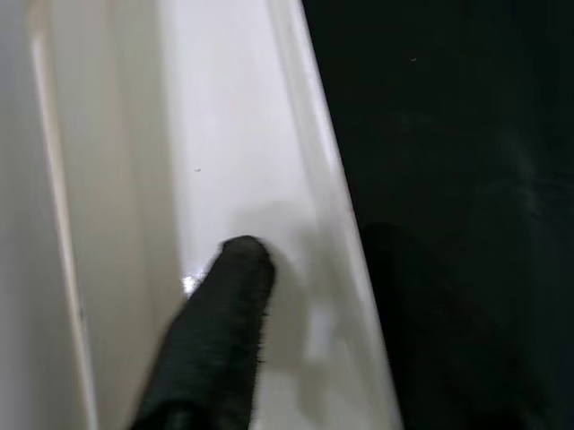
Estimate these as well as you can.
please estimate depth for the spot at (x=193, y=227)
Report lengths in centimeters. about 11.9 cm
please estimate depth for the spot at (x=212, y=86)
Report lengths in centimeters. about 12.9 cm
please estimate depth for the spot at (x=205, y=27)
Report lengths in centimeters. about 13.3 cm
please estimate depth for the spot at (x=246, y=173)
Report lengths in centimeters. about 12.1 cm
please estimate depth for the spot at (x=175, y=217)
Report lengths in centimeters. about 12.0 cm
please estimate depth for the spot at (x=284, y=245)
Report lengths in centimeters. about 11.2 cm
